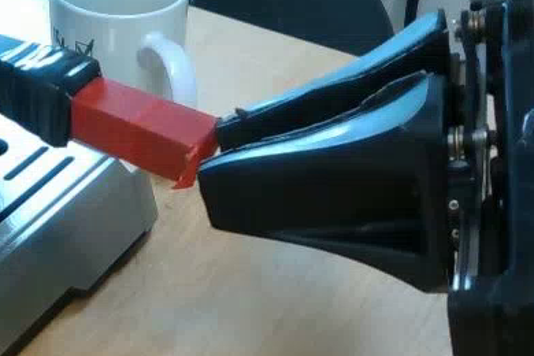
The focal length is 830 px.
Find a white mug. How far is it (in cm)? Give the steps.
Pixel: (129, 22)
Edge pixels: (53, 38), (185, 27)
Apparent size = √((185 − 53)² + (38 − 27)²) = 132 px
True size ≈ 7.6 cm
Depth = focal length × true size ÷ apparent size = 830 × 7.6 ÷ 132 = 47.8 cm
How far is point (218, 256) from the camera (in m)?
0.457
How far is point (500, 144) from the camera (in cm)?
18.8
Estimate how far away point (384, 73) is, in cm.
23.7
